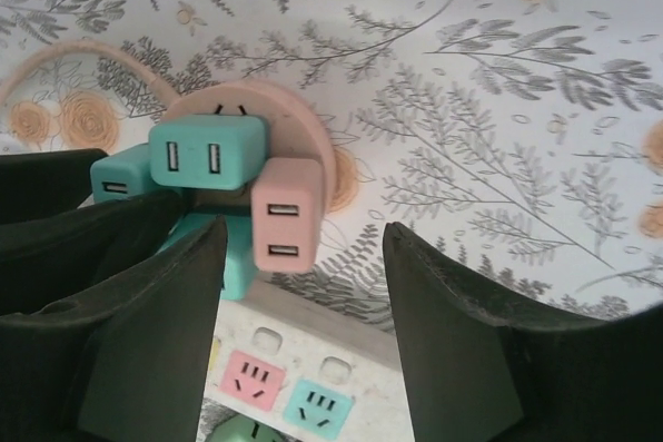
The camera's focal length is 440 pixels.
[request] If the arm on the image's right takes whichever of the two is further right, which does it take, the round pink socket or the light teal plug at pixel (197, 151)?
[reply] the round pink socket
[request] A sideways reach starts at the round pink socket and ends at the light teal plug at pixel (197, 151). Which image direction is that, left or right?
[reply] left
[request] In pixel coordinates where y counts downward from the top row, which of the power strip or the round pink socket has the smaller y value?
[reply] the round pink socket
